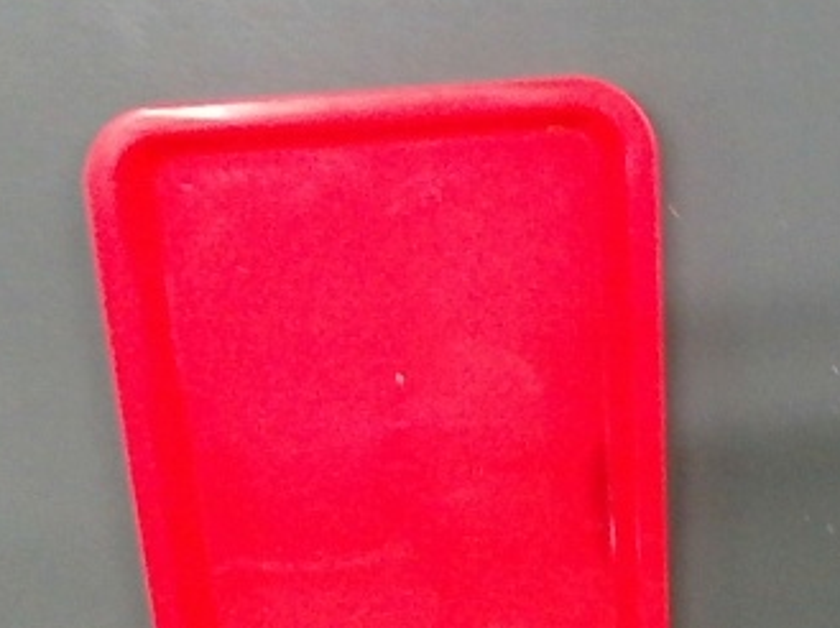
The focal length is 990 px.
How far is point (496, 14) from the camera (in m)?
0.461
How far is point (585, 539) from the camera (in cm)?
51.9
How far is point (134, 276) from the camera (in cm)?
47.3
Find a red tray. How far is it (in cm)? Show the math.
Pixel: (386, 396)
Edges: (123, 433), (663, 399)
Span in the image = √((663 − 123)² + (433 − 399)²) = 541 px
Actual span ≈ 26.5 cm
Distance = focal length × actual span / span in the image = 990 × 26.5 / 541 = 48.5 cm
